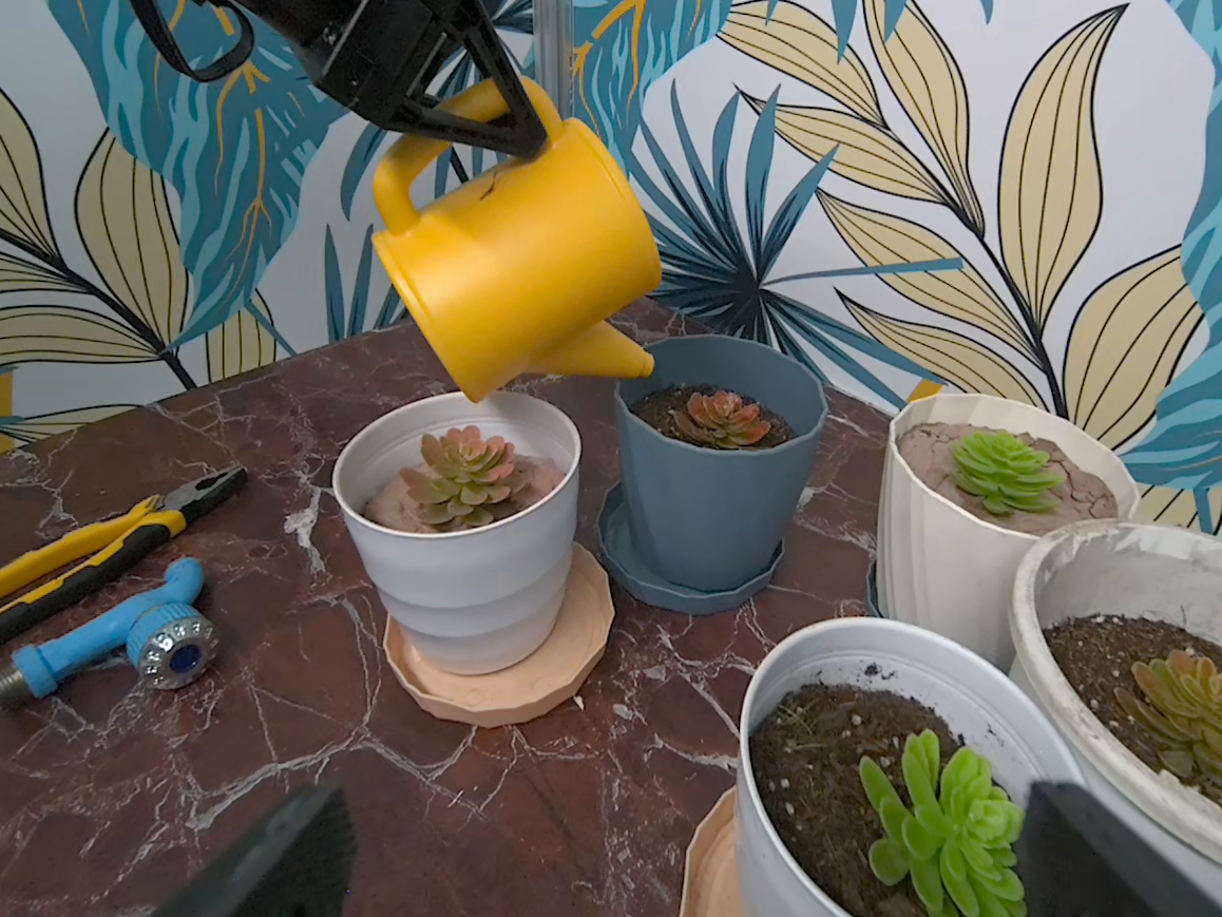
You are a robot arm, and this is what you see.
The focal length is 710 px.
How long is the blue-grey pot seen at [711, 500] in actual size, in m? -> approximately 0.166 metres
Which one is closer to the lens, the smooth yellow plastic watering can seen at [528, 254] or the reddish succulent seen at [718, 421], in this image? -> the smooth yellow plastic watering can
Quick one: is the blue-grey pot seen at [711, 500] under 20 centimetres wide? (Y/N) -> Y
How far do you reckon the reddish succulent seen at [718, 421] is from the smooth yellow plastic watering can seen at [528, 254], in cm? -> approximately 18.6 centimetres
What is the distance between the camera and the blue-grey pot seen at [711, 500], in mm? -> approximately 418 millimetres
